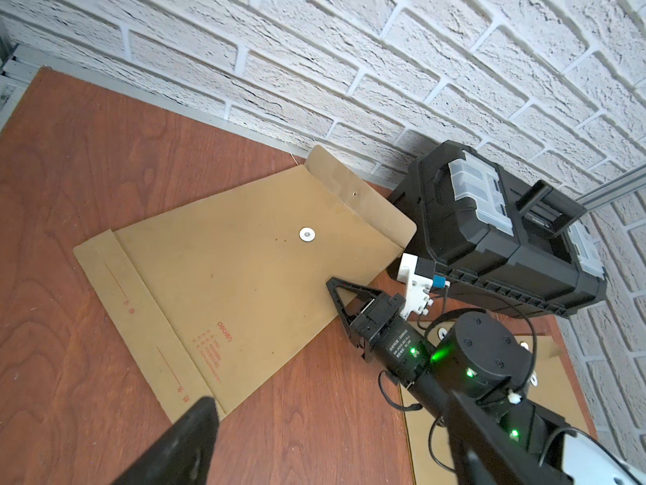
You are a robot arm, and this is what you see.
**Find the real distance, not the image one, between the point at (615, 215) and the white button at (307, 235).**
Around 797 mm

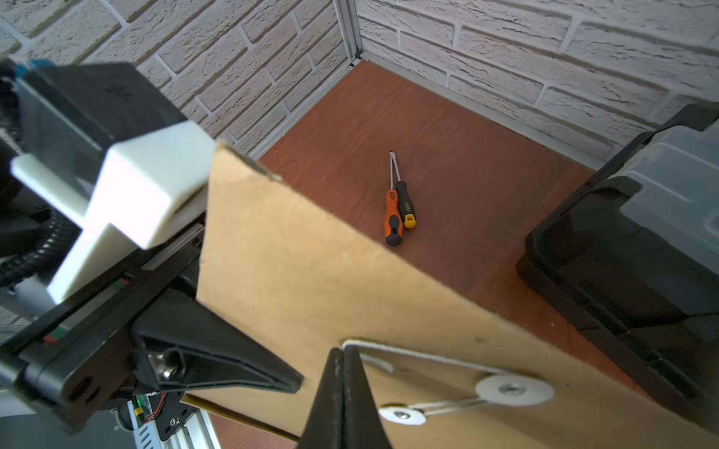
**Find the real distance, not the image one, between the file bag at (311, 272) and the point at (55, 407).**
Around 117 mm

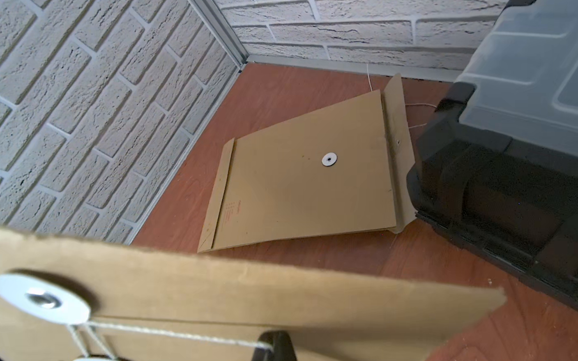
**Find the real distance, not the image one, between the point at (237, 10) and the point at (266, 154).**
Around 337 mm

